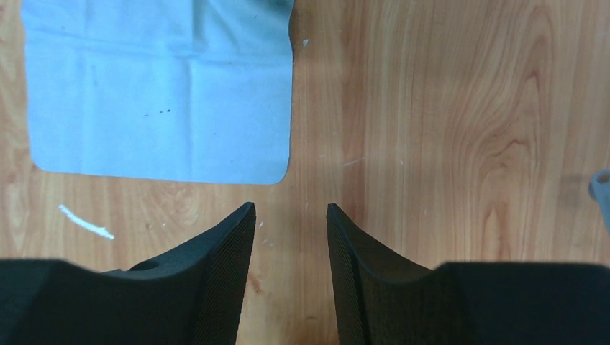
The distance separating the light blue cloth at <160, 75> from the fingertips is 0.102 metres.
